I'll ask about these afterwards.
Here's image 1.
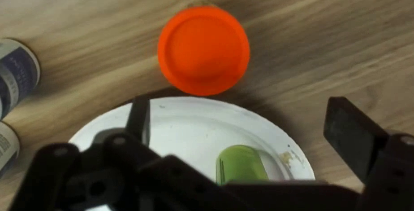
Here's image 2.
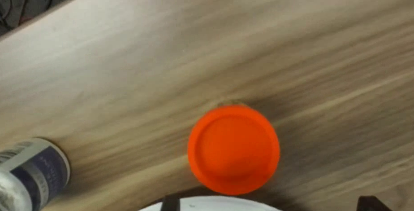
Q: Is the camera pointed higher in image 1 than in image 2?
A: no
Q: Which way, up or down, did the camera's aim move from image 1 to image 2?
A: up
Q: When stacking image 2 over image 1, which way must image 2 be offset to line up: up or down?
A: up
